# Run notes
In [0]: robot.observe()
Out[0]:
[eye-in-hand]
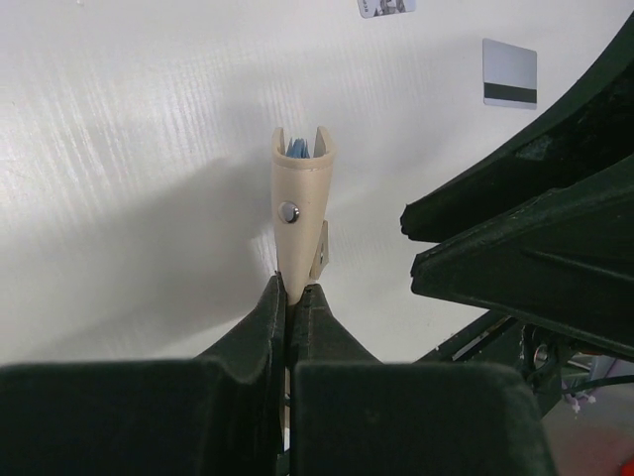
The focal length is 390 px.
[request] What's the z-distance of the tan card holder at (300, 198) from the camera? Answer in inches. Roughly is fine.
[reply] 4
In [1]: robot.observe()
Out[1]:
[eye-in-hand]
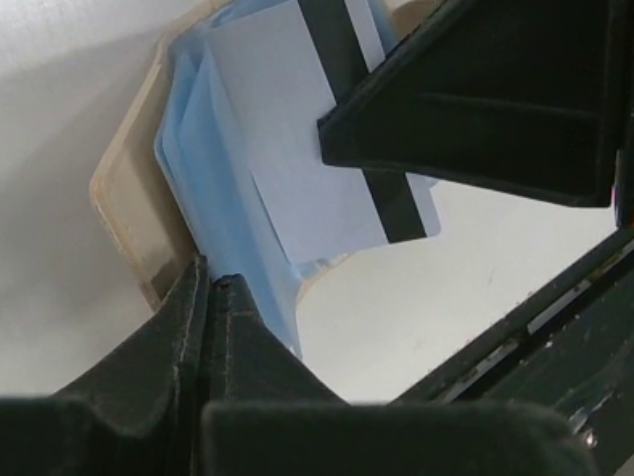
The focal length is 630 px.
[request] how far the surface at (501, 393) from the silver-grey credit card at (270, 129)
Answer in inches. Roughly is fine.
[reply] 8
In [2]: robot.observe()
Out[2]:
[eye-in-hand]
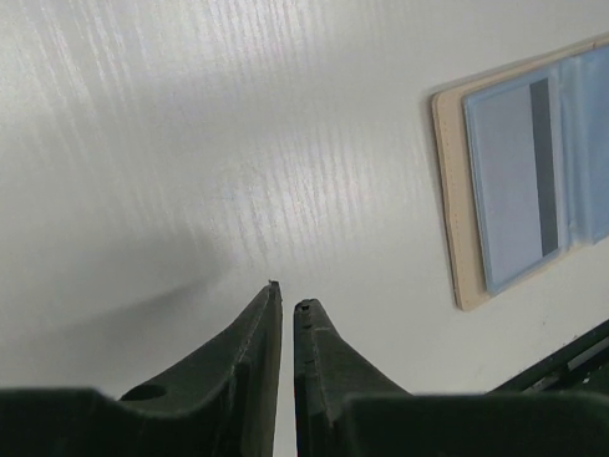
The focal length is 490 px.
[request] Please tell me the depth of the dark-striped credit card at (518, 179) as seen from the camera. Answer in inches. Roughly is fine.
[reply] 9
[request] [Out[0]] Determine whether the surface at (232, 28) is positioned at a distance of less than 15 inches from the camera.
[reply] yes
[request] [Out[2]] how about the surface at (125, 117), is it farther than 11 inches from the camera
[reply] no
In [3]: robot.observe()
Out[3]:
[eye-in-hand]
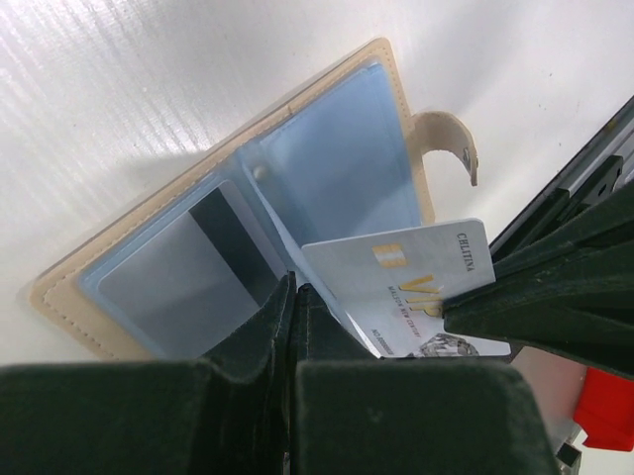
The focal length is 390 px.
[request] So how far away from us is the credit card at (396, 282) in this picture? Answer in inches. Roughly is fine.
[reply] 5
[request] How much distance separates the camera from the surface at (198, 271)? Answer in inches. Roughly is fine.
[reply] 5
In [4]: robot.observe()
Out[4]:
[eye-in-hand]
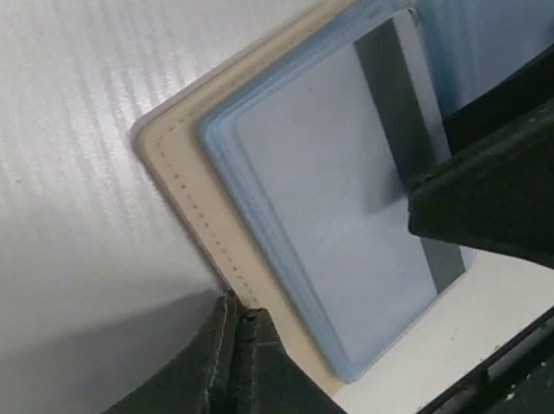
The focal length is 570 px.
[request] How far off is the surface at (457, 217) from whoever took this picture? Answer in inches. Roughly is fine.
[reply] 5
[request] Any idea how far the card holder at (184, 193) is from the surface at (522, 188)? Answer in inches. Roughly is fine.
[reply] 3
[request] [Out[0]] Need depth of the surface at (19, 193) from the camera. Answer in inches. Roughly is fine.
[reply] 6
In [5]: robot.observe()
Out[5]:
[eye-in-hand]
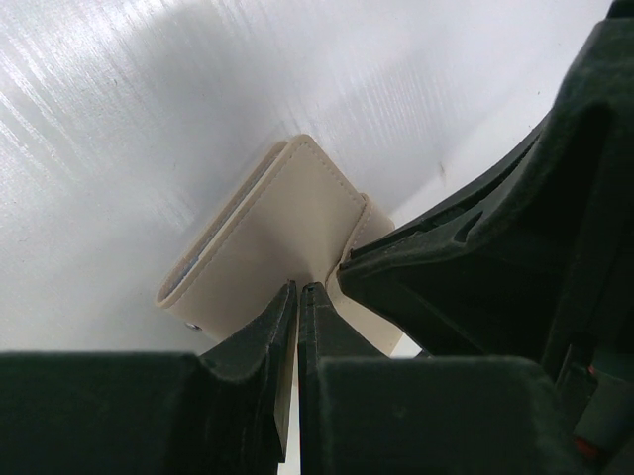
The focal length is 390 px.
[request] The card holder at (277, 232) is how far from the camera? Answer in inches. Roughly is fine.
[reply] 6
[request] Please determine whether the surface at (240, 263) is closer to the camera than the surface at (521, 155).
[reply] no
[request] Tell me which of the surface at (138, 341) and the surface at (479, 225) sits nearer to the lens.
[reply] surface at (479, 225)
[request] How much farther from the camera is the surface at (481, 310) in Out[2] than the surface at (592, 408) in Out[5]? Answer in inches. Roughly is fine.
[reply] 6
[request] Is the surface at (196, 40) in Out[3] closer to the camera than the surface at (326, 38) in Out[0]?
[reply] yes
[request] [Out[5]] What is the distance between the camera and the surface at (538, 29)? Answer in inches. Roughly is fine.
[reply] 9
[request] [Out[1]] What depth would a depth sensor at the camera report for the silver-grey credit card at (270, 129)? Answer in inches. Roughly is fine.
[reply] 8
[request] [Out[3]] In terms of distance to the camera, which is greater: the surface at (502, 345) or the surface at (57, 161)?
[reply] surface at (502, 345)
